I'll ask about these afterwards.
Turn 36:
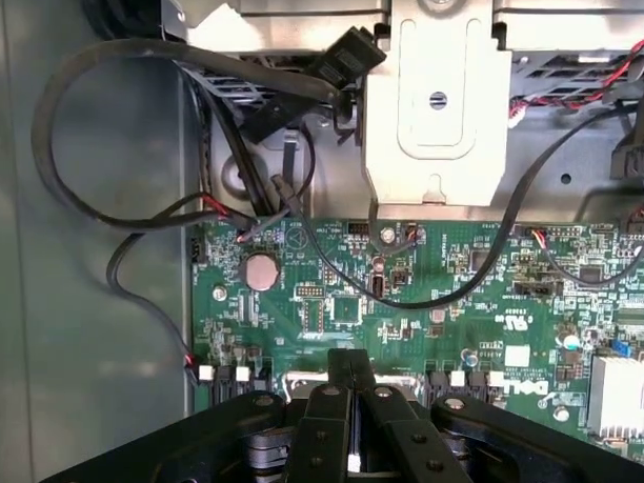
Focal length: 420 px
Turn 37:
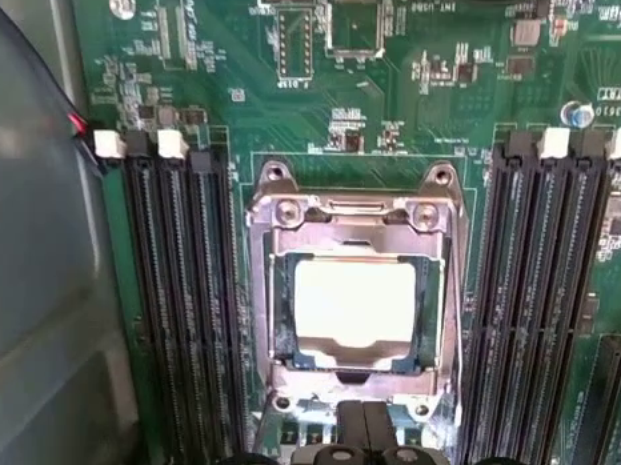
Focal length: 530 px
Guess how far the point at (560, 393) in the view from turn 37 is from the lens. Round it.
~20 cm
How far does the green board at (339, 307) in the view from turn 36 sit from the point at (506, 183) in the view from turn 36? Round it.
~12 cm
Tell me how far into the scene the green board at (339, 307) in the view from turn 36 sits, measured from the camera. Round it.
~24 cm
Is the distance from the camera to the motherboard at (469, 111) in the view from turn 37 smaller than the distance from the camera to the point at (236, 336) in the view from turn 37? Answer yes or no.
yes
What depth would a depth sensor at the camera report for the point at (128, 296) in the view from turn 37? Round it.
~21 cm
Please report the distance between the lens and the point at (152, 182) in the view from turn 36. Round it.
~19 cm
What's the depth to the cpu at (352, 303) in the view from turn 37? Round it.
~19 cm
